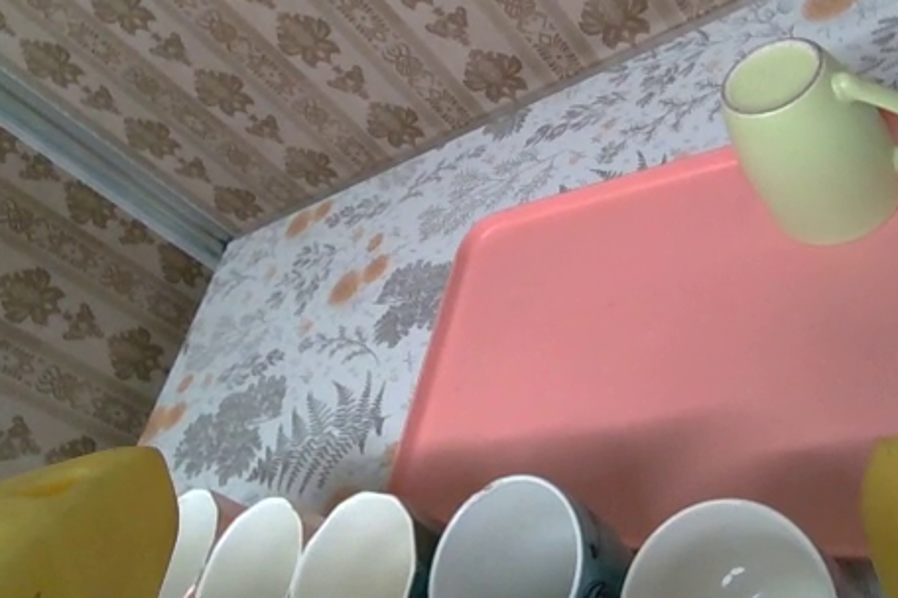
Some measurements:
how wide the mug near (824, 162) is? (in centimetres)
Approx. 8.3 cm
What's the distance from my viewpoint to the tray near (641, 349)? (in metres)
Approx. 0.487 m
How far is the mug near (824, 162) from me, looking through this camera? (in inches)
Approx. 15.9 in
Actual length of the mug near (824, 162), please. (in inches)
Approx. 4.7 in
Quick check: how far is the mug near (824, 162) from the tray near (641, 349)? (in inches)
Approx. 6.5 in
